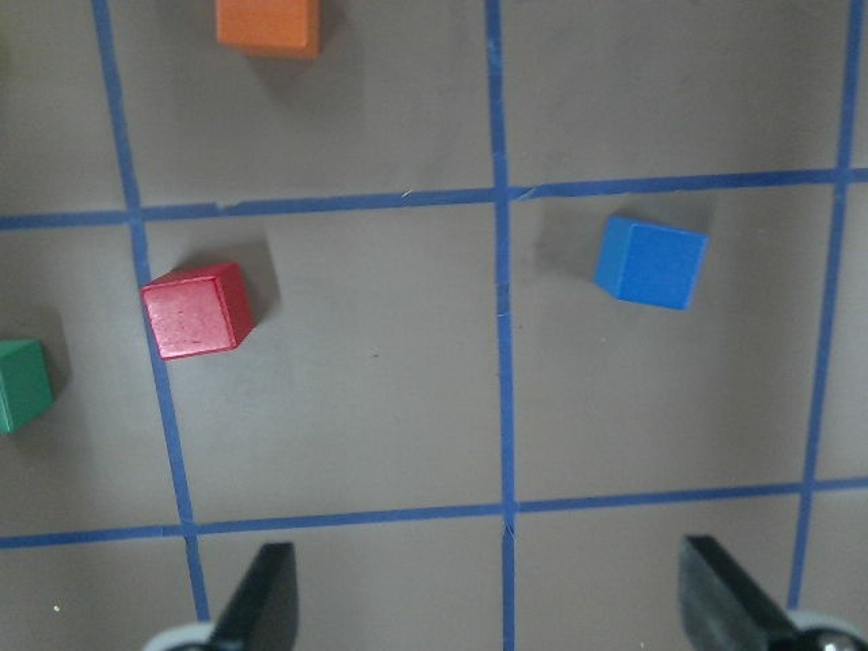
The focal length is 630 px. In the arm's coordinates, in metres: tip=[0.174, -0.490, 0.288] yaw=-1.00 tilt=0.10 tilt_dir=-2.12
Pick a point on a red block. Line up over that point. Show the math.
Red block: pixel (197, 308)
Spot straight below the gripper: (436, 324)
Offset right in the image ≈ -0.150 m
Offset up in the image ≈ 0.025 m
Image right, in the arm's axes = (cos(yaw), sin(yaw)) = (cos(-1.00), sin(-1.00)) = (0.540, -0.841)
Image up, in the arm's axes = (-sin(yaw), cos(yaw)) = (0.841, 0.540)
Move = offset right × image right + offset up × image up = -0.150 × (0.540, -0.841) + 0.025 × (0.841, 0.540) = (-0.060, 0.140) m
New position = tip + move = (0.174, -0.490) + (-0.060, 0.140) = (0.114, -0.350) m
Length of the move = √((-0.060)² + 0.140²) = 0.152 m
Lined up to begin with (within 0.02 m)? 0.152 ≥ 0.02, so no
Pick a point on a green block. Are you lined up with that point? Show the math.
Green block: pixel (25, 389)
Spot straight below the gripper: (436, 324)
Offset right in the image ≈ -0.278 m
Offset up in the image ≈ -0.031 m
Image right, in the arm's axes = (cos(yaw), sin(yaw)) = (cos(-1.00), sin(-1.00)) = (0.540, -0.841)
Image up, in the arm's axes = (-sin(yaw), cos(yaw)) = (0.841, 0.540)
Move = offset right × image right + offset up × image up = -0.278 × (0.540, -0.841) + (-0.031) × (0.841, 0.540) = (-0.176, 0.217) m
New position = tip + move = (0.174, -0.490) + (-0.176, 0.217) = (-0.002, -0.273) m
Length of the move = √((-0.176)² + 0.217²) = 0.279 m
Lined up (within 0.02 m)? 0.279 ≥ 0.02, so no
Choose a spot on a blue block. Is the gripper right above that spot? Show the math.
Blue block: pixel (648, 263)
Spot straight below the gripper: (436, 324)
Offset right in the image ≈ 0.133 m
Offset up in the image ≈ 0.045 m
Image right, in the arm's axes = (cos(yaw), sin(yaw)) = (cos(-1.00), sin(-1.00)) = (0.540, -0.841)
Image up, in the arm's axes = (-sin(yaw), cos(yaw)) = (0.841, 0.540)
Move = offset right × image right + offset up × image up = 0.133 × (0.540, -0.841) + 0.045 × (0.841, 0.540) = (0.110, -0.088) m
New position = tip + move = (0.174, -0.490) + (0.110, -0.088) = (0.284, -0.578) m
Length of the move = √(0.110² + (-0.088)²) = 0.141 m
Lined up (within 0.02 m)? 0.141 ≥ 0.02, so no
